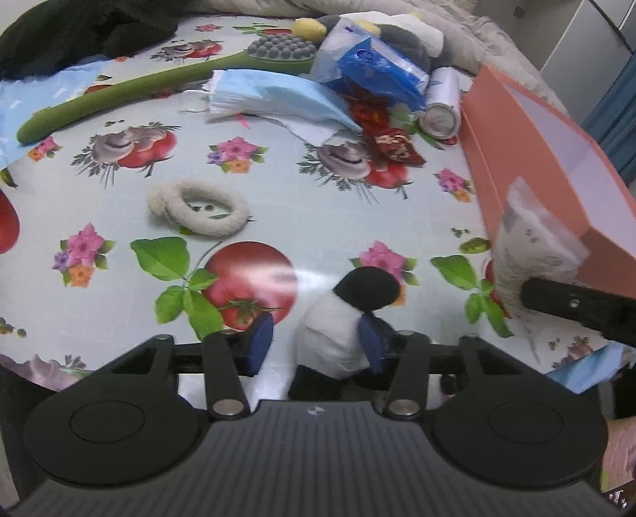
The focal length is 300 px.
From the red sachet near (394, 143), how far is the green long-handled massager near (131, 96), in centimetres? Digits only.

32.5

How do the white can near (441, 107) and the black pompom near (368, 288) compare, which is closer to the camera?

black pompom

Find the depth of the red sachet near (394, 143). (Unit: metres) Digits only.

0.295

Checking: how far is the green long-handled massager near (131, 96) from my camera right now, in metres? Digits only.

0.284

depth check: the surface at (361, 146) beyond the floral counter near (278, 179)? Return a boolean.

True

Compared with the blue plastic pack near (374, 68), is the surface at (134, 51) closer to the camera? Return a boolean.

False

